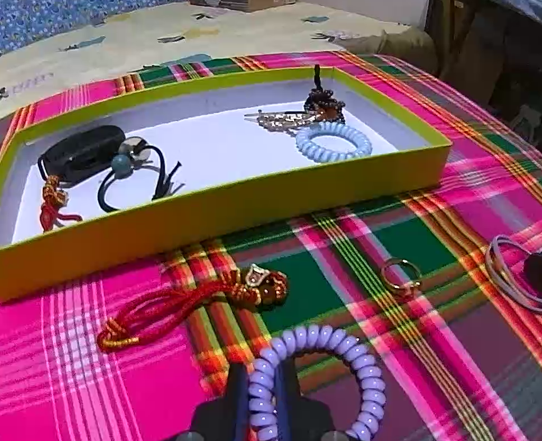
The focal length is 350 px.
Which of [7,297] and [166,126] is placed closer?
[7,297]

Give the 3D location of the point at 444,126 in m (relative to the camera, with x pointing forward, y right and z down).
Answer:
(0.306, 0.167, -0.097)

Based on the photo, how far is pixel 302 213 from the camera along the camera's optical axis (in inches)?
7.41

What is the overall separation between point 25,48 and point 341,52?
1166 mm

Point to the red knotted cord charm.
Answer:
[196,302]

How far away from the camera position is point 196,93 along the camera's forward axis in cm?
27.1

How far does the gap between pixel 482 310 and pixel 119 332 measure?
0.555 ft

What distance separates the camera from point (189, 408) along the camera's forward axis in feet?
0.36

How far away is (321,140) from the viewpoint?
0.25 metres

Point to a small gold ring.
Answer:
(402,274)

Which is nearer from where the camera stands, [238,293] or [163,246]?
[238,293]

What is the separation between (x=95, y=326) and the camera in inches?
5.20

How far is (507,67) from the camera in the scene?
1.01 m

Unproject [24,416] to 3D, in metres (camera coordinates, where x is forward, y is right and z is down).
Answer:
(0.099, -0.100, 0.073)

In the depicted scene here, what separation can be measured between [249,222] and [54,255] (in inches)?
3.75

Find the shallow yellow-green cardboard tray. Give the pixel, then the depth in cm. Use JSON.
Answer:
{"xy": [206, 219], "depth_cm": 16.3}

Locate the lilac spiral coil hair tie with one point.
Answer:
[321, 379]

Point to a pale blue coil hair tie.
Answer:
(333, 144)

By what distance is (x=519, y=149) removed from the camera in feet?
0.98

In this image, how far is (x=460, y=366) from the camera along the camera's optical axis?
12.7 cm

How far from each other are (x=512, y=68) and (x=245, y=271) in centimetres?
138.1
